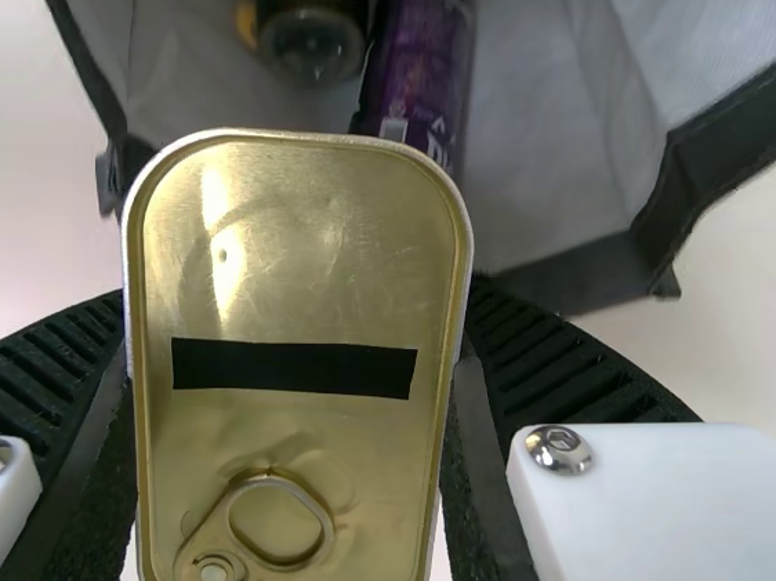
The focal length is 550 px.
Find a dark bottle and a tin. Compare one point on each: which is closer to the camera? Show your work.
Dark bottle: pixel (312, 6), depth ~ 27.7 cm
Tin: pixel (297, 242), depth ~ 9.0 cm
Depths: 9.0 < 27.7
Closer to the camera: tin
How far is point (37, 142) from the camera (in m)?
0.31
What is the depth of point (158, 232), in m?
0.09
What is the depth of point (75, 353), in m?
0.09
